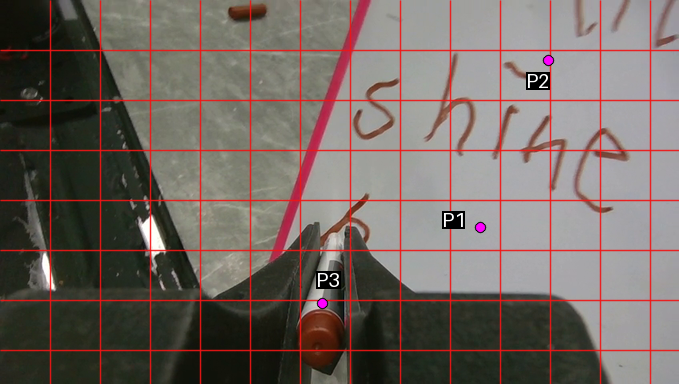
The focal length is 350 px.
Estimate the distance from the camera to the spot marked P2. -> About 188 mm
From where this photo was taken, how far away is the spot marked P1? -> About 207 mm
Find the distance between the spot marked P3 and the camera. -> About 86 mm
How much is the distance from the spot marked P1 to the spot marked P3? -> About 148 mm
